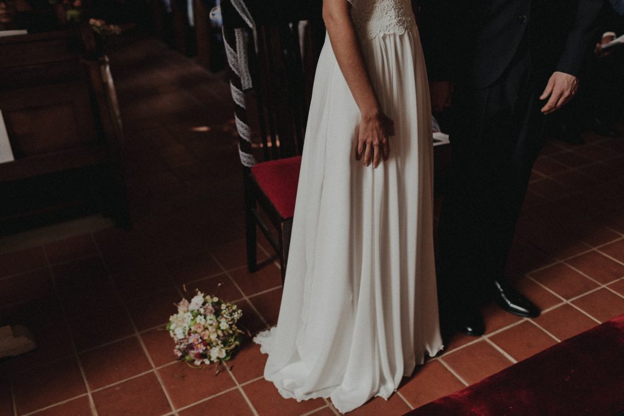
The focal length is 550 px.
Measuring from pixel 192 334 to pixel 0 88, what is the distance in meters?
1.73

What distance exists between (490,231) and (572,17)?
94 centimetres

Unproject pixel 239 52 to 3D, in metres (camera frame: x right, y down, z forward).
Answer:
(-0.32, -0.69, 2.44)

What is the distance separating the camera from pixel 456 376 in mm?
2232

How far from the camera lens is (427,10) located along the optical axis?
2.12 meters

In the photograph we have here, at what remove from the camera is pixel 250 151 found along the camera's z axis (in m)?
2.71

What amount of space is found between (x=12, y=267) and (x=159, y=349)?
121 centimetres

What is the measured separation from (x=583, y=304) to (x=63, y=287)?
2611 mm

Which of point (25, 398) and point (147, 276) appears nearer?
point (25, 398)

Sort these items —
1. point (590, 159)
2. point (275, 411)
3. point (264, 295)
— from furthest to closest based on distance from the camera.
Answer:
1. point (590, 159)
2. point (264, 295)
3. point (275, 411)

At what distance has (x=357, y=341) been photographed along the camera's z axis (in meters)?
2.03

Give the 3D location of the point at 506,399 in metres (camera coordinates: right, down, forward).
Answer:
(0.67, 0.66, 1.90)

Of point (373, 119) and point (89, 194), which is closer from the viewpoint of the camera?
point (373, 119)

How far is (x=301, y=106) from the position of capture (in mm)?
2561

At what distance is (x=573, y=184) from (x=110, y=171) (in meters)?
3.09

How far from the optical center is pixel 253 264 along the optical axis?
292cm

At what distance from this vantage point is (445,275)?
8.43 ft

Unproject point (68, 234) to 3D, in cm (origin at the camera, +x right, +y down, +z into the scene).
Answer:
(-149, 16, 336)

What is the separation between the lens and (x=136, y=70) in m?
7.16

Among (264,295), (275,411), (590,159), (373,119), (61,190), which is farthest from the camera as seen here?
(590,159)

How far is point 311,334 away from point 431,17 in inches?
51.5

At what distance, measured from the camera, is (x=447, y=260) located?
254 cm

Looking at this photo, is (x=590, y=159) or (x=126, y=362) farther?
(x=590, y=159)
